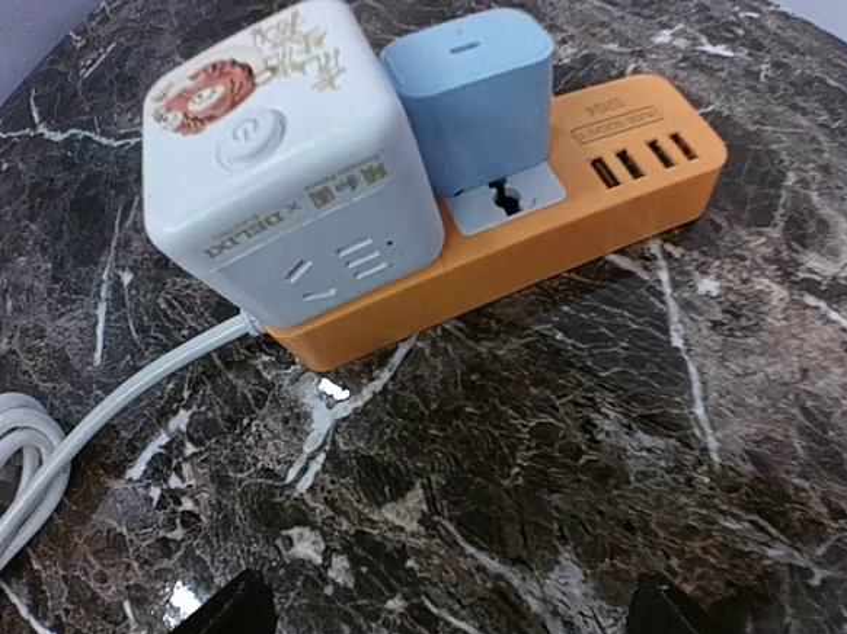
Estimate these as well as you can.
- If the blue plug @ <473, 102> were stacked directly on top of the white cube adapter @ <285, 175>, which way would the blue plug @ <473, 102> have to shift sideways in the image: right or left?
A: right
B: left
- B: left
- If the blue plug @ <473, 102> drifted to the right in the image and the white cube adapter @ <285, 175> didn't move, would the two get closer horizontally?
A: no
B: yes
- A: no
